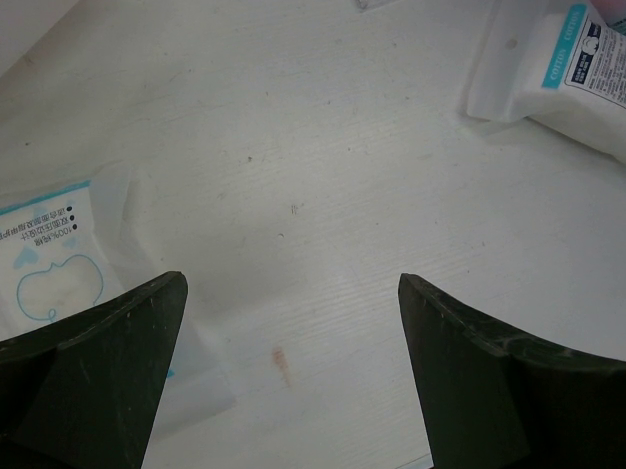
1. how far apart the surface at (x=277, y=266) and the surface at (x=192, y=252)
0.058 m
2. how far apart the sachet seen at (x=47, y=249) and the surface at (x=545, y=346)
0.227 m
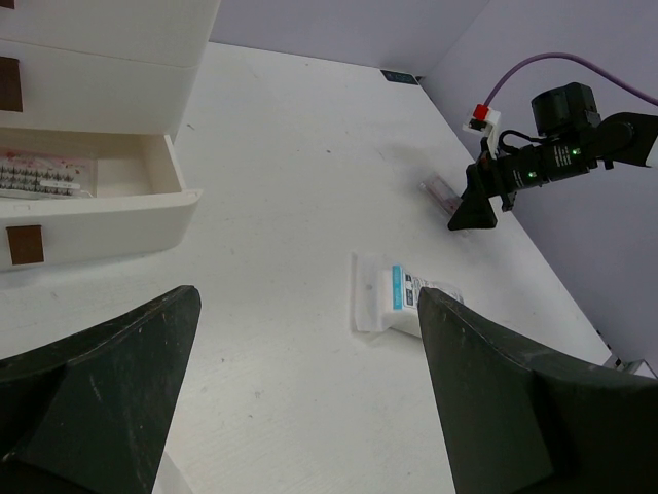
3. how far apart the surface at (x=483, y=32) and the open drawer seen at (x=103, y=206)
0.860 m
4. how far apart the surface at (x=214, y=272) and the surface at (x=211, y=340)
0.072 m
